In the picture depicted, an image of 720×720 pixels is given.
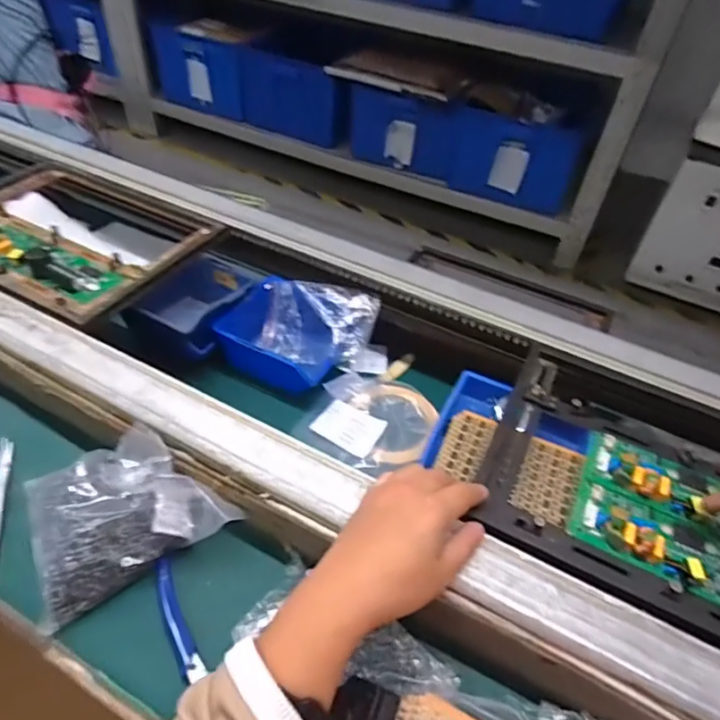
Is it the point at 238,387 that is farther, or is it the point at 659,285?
the point at 659,285

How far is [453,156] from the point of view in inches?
88.00

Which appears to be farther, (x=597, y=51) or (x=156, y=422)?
(x=597, y=51)

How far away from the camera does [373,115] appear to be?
2.289 meters

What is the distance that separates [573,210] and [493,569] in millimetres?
2037

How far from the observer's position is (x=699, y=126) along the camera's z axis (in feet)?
6.932

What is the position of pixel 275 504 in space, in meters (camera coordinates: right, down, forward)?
(-0.062, 0.106, 0.396)

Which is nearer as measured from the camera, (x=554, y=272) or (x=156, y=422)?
(x=156, y=422)

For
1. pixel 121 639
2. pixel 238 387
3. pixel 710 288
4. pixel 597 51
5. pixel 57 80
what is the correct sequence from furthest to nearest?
pixel 710 288 > pixel 597 51 > pixel 57 80 > pixel 238 387 > pixel 121 639

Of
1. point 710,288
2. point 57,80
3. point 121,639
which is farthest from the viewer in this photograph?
point 710,288

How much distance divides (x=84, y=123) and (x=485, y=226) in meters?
1.594

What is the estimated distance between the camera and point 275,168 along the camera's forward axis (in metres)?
2.732

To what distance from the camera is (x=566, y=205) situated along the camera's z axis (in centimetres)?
211.0

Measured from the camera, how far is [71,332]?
0.500 m

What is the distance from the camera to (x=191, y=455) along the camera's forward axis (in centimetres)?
42.2

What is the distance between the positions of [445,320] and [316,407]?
0.174 meters

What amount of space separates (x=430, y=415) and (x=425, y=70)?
212.1cm

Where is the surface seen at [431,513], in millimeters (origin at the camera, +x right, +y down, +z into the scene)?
(44, 93, 330)

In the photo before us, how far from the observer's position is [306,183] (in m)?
2.711

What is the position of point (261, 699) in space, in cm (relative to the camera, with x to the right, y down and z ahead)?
(-5.0, 17.3, 27.6)

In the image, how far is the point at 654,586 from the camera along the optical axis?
373mm

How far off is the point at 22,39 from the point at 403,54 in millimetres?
1575

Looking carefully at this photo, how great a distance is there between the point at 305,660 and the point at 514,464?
0.816 ft
